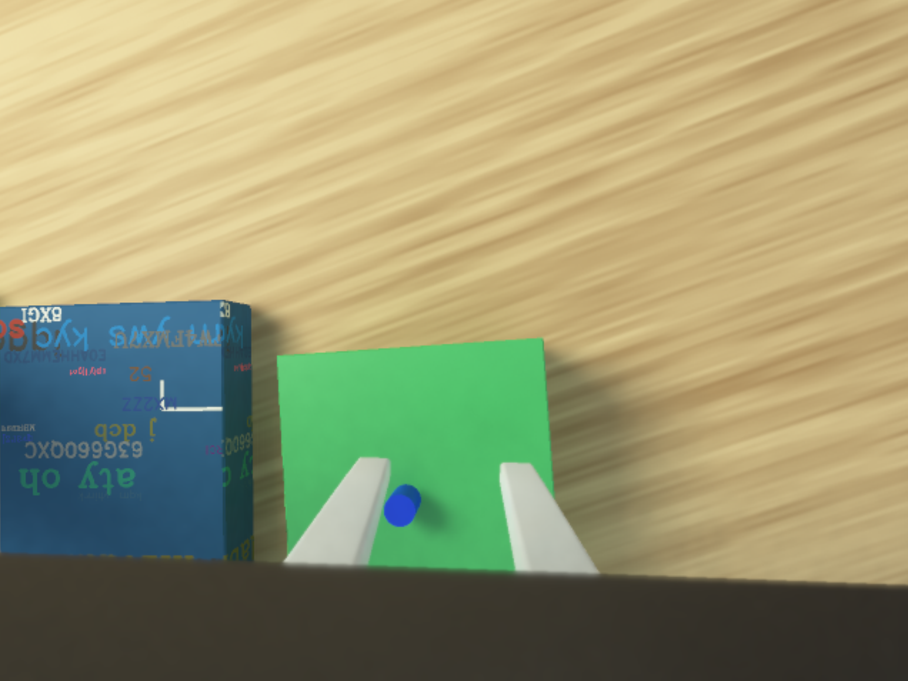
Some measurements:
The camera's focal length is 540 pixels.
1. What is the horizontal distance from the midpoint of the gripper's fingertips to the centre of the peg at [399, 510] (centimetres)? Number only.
2.8
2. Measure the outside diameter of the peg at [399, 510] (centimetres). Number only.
0.9
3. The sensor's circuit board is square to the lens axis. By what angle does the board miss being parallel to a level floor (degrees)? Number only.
4
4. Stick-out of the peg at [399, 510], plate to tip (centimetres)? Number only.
1.3
